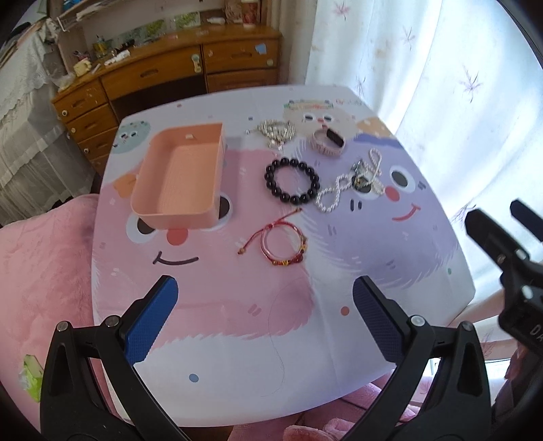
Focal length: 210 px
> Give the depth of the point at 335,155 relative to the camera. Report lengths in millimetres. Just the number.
361
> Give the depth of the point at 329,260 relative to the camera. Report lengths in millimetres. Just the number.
273
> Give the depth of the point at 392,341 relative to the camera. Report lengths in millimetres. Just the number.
62
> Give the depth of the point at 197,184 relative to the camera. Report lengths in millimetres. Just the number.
324
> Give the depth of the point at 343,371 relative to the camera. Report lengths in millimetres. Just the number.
198
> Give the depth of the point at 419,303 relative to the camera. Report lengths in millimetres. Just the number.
238
